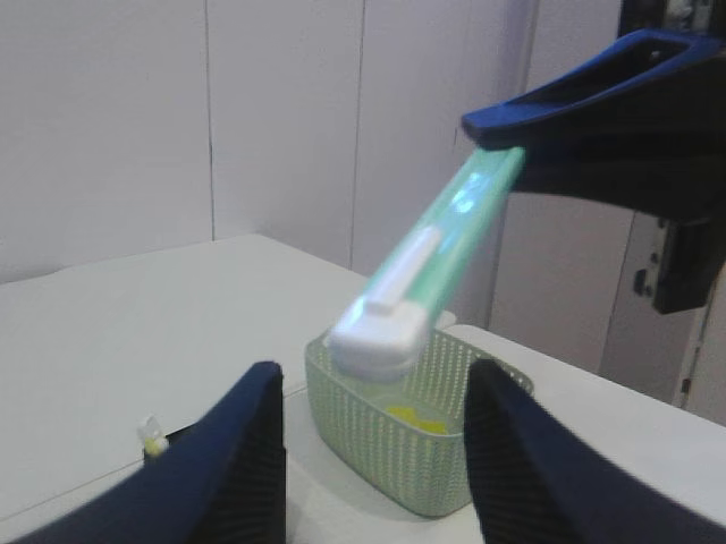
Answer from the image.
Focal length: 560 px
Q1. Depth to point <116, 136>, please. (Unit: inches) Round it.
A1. approx. 40 inches

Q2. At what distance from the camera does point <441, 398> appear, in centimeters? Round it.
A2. approx. 62 centimeters

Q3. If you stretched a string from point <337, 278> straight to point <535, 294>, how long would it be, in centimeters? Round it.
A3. approx. 110 centimeters

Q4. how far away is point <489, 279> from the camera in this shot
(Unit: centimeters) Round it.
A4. approx. 203 centimeters

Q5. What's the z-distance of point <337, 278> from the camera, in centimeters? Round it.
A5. approx. 105 centimeters

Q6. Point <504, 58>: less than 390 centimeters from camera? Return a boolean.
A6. true

